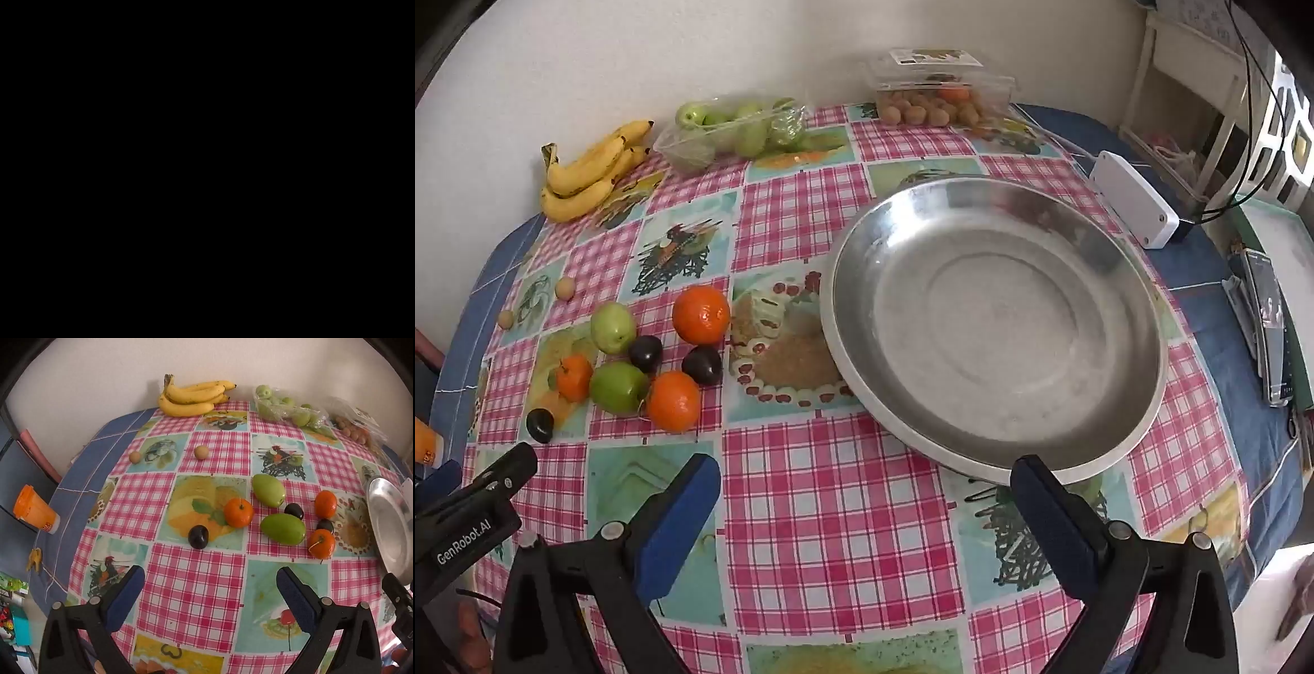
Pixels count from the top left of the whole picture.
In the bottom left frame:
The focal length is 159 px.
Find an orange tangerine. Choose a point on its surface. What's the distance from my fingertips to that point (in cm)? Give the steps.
Where the fingertips would meet: pixel (208, 561), depth ≈ 13.1 cm
Orange tangerine: pixel (238, 512), depth ≈ 18.4 cm
Ahead = object depth - fingertip depth = 18.4 - 13.1 = 5.3 cm
Right of the fingertips ≈ 3.4 cm
Down from the fingertips ≈ -4.3 cm
Distance = sqrt(ahead^2 + right^2 + down^2) = sqrt(5.3^2 + 3.4^2 + (-4.3)^2) = 7.6 cm
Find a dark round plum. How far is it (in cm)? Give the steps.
Position in the image: (198, 536)
Edge pixels: (197, 549), (199, 524)
Size in pixels = sqrt((199 - 197)^2 + (549 - 524)^2) = 25 px
Real size ≈ 2.9 cm
Distance = focal length * real size / size in pixels = 159 * 2.9 / 25 = 18.4 cm
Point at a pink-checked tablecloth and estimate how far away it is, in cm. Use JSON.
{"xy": [196, 586], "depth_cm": 17.7}
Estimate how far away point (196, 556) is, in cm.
19.5
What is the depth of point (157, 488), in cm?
25.3
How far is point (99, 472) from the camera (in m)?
0.309
